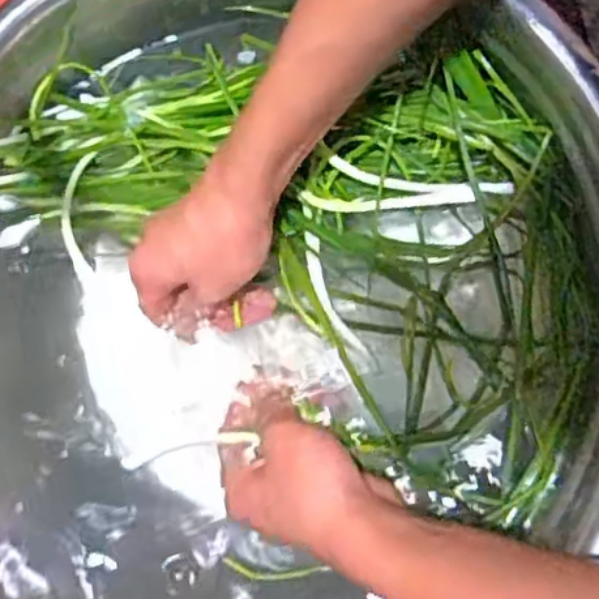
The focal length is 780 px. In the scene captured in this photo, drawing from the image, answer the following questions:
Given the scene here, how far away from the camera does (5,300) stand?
541 millimetres

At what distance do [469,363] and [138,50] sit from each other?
1.045ft

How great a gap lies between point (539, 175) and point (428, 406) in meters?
0.158

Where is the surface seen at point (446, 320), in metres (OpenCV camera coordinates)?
(0.095, 0.011, 0.502)

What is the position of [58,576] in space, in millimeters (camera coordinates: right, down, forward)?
(-135, 152, 502)

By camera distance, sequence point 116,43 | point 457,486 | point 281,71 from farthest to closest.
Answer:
point 116,43
point 457,486
point 281,71

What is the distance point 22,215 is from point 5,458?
0.158m

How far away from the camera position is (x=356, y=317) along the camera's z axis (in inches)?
20.66

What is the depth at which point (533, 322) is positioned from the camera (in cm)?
49.1

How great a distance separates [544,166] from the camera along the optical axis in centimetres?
46.8

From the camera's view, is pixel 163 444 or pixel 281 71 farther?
pixel 163 444

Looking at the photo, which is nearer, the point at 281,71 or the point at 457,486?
the point at 281,71

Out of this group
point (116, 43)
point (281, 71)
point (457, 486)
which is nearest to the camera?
point (281, 71)

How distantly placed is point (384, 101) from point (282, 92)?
0.125 meters

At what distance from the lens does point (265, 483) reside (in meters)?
0.466

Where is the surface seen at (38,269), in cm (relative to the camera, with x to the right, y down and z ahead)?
(-17.3, -2.4, 54.8)

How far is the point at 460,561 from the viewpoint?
0.383 m

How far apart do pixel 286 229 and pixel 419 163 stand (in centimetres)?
10.0

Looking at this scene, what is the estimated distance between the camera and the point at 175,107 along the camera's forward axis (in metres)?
0.540

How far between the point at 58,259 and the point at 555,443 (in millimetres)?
341

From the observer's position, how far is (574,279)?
463mm

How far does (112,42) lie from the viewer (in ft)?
1.797
